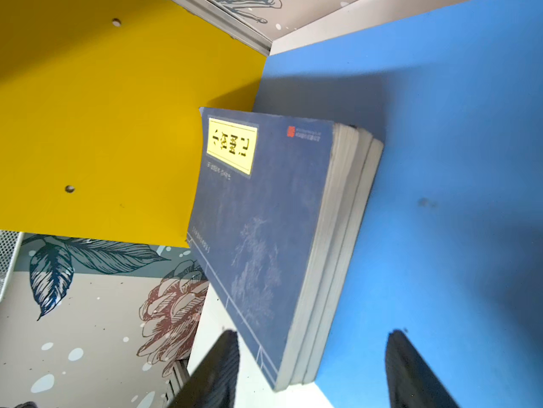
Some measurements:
the blue board at (525,105) distance from lens ... 9.4cm
sensor-to-surface at (535,95) distance ... 9.2cm
the surface at (182,101) depth ... 27.0cm
the surface at (41,30) observed depth ... 21.9cm
